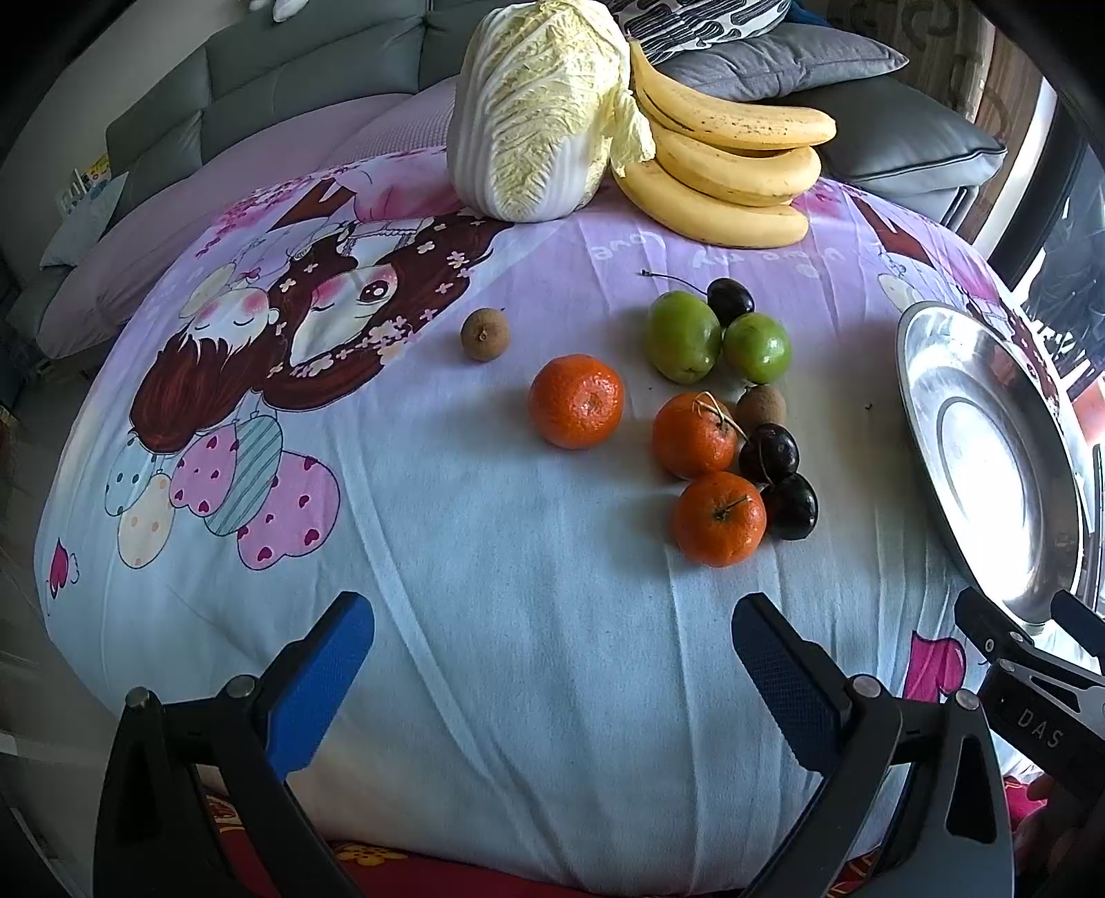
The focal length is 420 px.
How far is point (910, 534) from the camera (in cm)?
15.7
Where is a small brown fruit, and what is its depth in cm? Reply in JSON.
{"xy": [485, 335], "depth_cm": 19.7}
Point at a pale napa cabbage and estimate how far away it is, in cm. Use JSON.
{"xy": [546, 110], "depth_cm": 17.0}
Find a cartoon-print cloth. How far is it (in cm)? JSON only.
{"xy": [289, 432], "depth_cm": 20.1}
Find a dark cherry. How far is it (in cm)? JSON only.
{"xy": [788, 500], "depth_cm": 15.4}
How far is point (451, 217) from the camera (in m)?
0.28
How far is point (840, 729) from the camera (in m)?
0.05
